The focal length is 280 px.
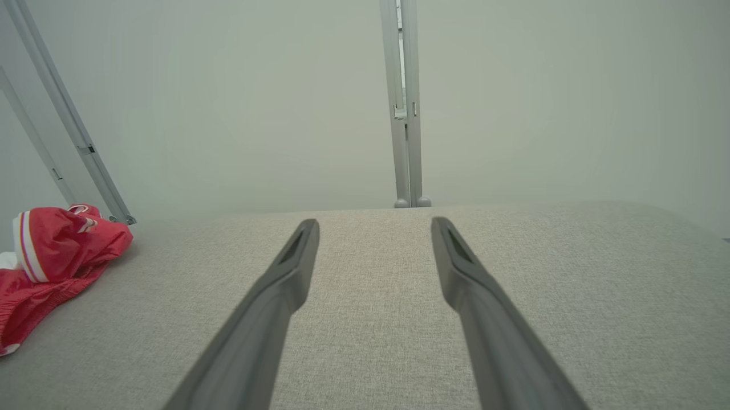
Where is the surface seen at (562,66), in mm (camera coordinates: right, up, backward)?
(447, 313, -619)

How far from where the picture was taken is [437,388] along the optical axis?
207 millimetres

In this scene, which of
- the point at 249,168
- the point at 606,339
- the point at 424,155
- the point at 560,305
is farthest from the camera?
the point at 249,168

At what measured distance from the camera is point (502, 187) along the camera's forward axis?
2.492 ft

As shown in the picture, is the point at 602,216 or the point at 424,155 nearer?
the point at 602,216

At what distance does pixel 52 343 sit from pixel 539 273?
1.770 feet

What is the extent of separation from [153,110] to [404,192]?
0.76 meters

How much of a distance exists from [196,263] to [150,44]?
682 mm

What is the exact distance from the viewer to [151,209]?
37.59 inches

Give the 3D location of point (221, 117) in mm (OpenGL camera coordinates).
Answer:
(-398, 245, -776)

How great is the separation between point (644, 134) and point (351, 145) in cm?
71.8

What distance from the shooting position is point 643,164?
67.8cm

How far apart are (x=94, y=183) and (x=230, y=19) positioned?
2.409 feet

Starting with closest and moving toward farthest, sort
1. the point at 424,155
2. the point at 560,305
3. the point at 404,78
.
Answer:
the point at 560,305, the point at 404,78, the point at 424,155

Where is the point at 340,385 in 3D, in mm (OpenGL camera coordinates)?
(-18, -141, -217)

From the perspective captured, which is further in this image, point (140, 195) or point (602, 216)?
point (140, 195)

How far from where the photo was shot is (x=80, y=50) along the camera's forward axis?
74.2 cm

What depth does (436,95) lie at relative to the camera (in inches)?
26.99

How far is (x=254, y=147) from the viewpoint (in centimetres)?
80.2

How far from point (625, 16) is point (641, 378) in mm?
733

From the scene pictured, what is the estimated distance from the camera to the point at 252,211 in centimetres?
89.7

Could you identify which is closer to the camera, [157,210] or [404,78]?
[404,78]

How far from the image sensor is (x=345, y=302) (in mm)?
289
